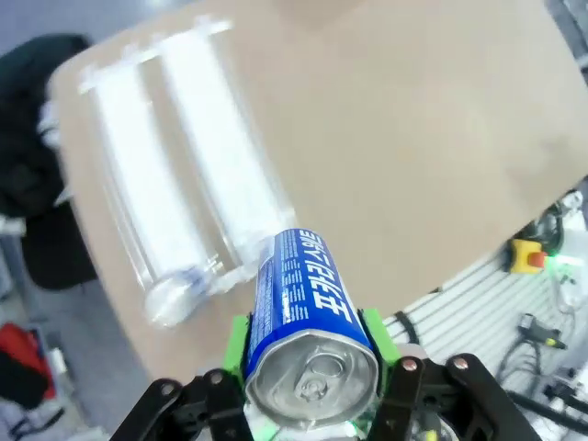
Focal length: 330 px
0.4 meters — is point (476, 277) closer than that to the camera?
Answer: no
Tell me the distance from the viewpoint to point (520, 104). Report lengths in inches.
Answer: About 22 inches.
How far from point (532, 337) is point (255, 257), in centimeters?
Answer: approx 75 centimeters
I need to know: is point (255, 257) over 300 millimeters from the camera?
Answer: yes
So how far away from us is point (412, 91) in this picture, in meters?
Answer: About 0.50 meters from the camera.
